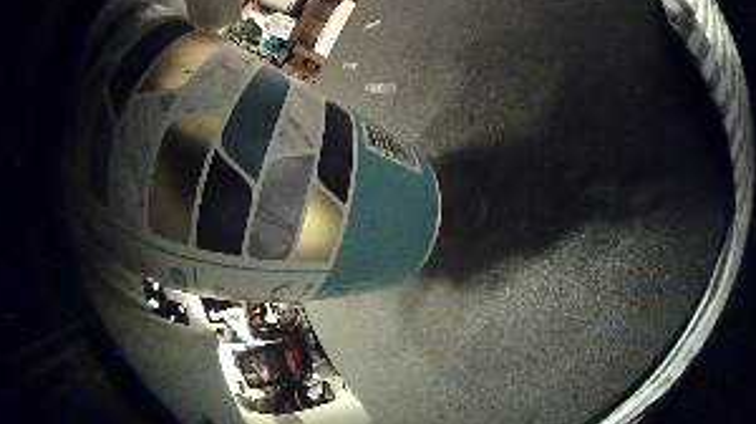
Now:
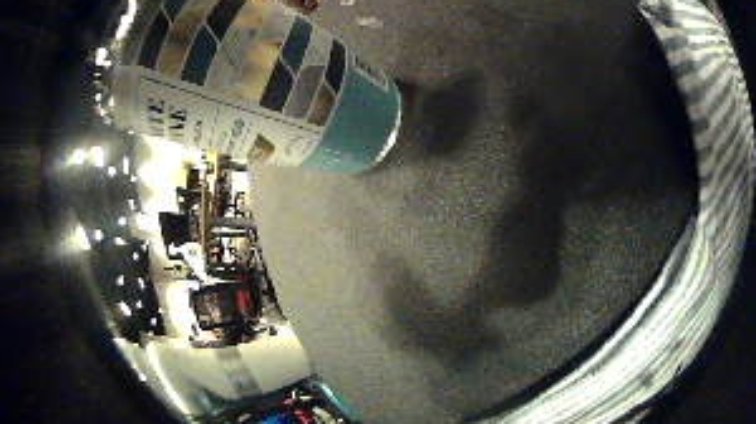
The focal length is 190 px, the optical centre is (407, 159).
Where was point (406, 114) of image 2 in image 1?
[442, 185]
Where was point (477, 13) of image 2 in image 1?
[489, 56]
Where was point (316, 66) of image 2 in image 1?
moved
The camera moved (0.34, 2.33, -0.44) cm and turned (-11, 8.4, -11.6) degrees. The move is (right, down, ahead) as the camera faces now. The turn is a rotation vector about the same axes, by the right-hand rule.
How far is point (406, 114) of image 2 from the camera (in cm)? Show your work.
Same point in image 1: (442, 185)
Lens distortion: small
With the camera's turn undone = (442, 185) rotated by (11, -8.4, 11.6) degrees = (412, 152)
Shift in y = 152 − 114 = 38 px
Pixels from centre = 152 − 159 = -7 px
Depth = (focal length × move down − pixels from centre × move ahead) / shift = (190 × 2.33 − (-7) × (-0.44)) / 38 = (442.7 − 3.08) / 38 = 439.62 / 38 = 11.6 cm
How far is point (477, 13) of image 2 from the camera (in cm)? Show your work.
Same point in image 1: (489, 56)
Lens distortion: too large to triangulate
Depth by eye ≈ 10.1 cm
